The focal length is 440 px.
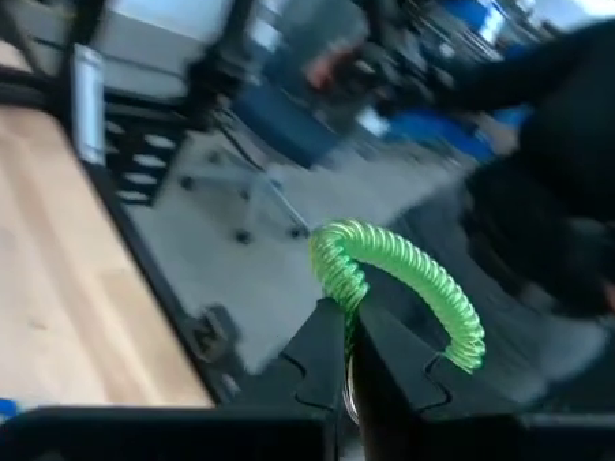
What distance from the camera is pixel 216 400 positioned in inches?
18.04

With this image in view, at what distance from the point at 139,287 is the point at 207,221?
1604 mm

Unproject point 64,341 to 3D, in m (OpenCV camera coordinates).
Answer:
(-0.229, 0.105, 0.410)

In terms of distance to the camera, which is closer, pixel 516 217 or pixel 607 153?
pixel 607 153

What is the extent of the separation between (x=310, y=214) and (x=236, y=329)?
199.5 cm

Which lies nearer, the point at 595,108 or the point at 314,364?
the point at 314,364

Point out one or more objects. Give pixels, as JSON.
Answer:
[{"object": "light green spring keychain", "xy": [401, 283]}]

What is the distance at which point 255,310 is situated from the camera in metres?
1.83

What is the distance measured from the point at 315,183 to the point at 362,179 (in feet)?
2.10

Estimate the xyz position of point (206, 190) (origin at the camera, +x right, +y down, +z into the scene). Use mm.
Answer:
(-517, -205, 2263)

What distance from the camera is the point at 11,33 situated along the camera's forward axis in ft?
2.42

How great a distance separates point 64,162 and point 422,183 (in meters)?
3.86

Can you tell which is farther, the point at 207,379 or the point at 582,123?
the point at 582,123

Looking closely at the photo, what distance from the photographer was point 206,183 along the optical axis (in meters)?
2.31

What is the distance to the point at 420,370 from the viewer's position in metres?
0.07

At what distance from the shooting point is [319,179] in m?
2.88

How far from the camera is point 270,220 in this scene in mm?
2386

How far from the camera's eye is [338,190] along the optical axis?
9.580 feet
